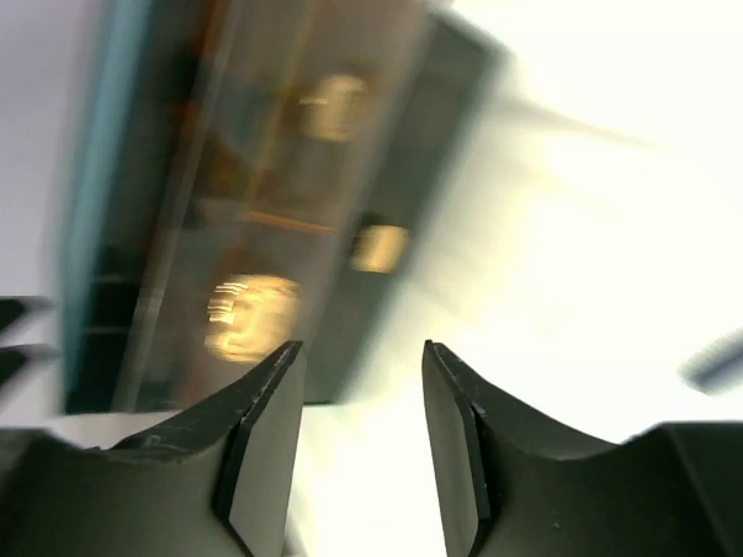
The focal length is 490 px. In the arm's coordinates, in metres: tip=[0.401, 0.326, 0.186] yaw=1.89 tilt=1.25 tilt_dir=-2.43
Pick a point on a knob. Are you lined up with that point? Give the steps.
Knob: at (253, 313)
Going straight down, the gripper lands at: (617, 367)
Gap right in the picture: about -0.210 m
Gap up in the picture: about 0.045 m
Picture right, in the arm's axes = (cos(yaw), sin(yaw)) = (cos(1.89), sin(1.89)) = (-0.314, 0.949)
Picture up, in the arm's axes = (-sin(yaw), cos(yaw)) = (-0.949, -0.314)
Move = gap right * picture right + gap up * picture up = -0.210 * (-0.314, 0.949) + 0.045 * (-0.949, -0.314) = (0.023, -0.213) m
Goal = tip + move = (0.401, 0.326) + (0.023, -0.213) = (0.424, 0.113) m
Length of the move = sqrt(0.023^2 + (-0.213)^2) = 0.214 m
Lined up (within 0.02 m)? 0.214 >= 0.02, so no
